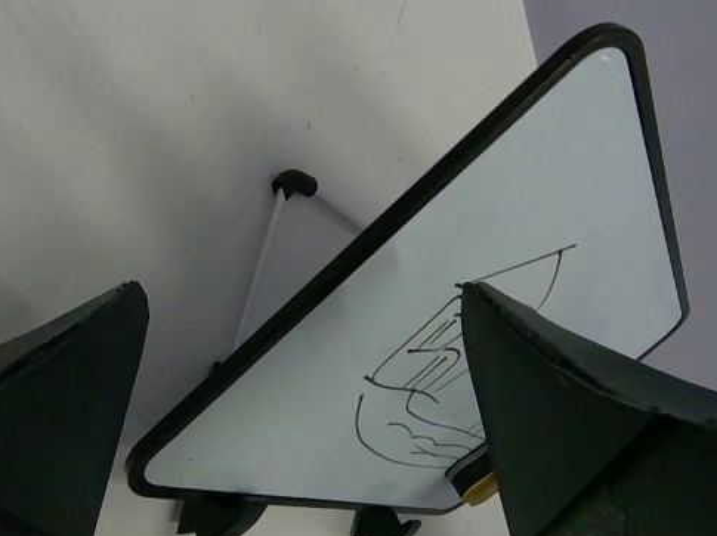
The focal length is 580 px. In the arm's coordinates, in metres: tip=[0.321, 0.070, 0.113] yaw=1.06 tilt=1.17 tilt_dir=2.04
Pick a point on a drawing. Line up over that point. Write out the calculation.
Drawing: pixel (417, 417)
Going straight down, the gripper lands at: (100, 274)
Gap right in the image ~ 0.121 m
Gap up in the image ~ -0.069 m
Image right, in the arm's axes = (cos(yaw), sin(yaw)) = (cos(1.06), sin(1.06)) = (0.489, 0.872)
Image up, in the arm's axes = (-sin(yaw), cos(yaw)) = (-0.872, 0.489)
Move = gap right * image right + gap up * image up = 0.121 * (0.489, 0.872) + (-0.069) * (-0.872, 0.489) = (0.119, 0.072) m
Goal = tip + move = (0.321, 0.070) + (0.119, 0.072) = (0.440, 0.142) m
Distance to move = sqrt(0.119**2 + 0.072**2) = 0.139 m
Lined up before the move (within 0.02 m)? 0.139 >= 0.02, so no
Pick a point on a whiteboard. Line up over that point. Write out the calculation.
Whiteboard: pixel (345, 405)
Going straight down, the gripper lands at: (100, 274)
Gap right in the image ~ 0.069 m
Gap up in the image ~ -0.052 m
Image right, in the arm's axes = (cos(yaw), sin(yaw)) = (cos(1.06), sin(1.06)) = (0.489, 0.872)
Image up, in the arm's axes = (-sin(yaw), cos(yaw)) = (-0.872, 0.489)
Move = gap right * image right + gap up * image up = 0.069 * (0.489, 0.872) + (-0.052) * (-0.872, 0.489) = (0.079, 0.035) m
Goal = tip + move = (0.321, 0.070) + (0.079, 0.035) = (0.400, 0.105) m
Distance to move = sqrt(0.079**2 + 0.035**2) = 0.086 m
Lined up before the move (within 0.02 m)? 0.086 >= 0.02, so no
